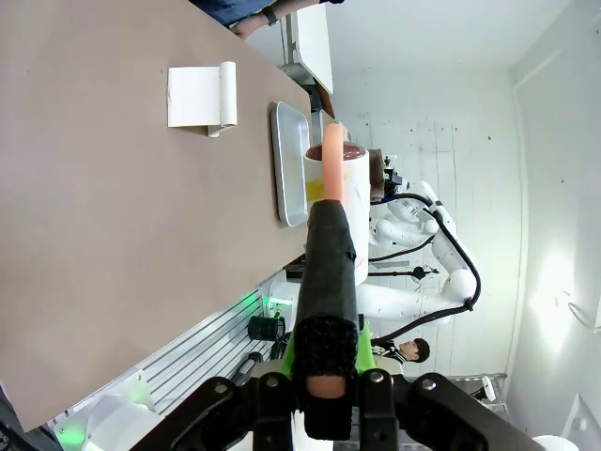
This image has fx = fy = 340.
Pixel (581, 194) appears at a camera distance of 82.7in.
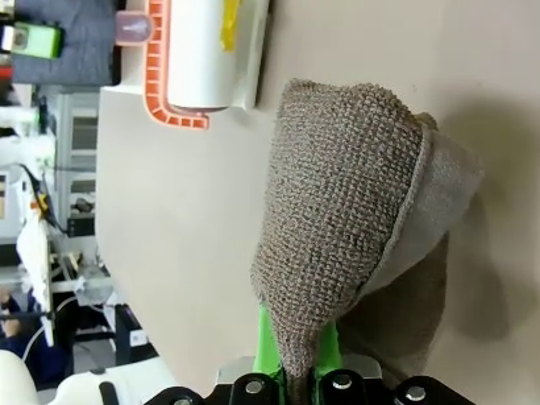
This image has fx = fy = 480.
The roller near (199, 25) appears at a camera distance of 11.7in.
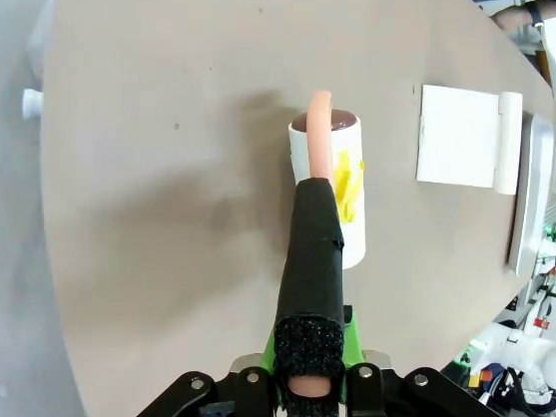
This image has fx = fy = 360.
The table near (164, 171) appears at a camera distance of 7.8in.
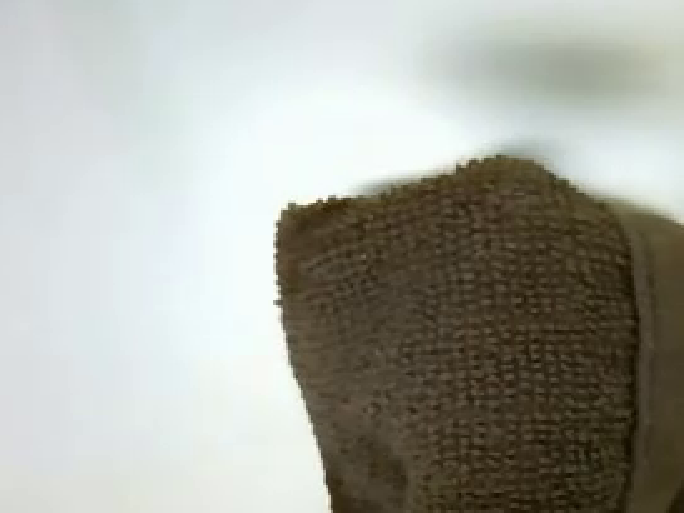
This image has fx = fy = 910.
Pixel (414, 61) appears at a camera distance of 6.2in.
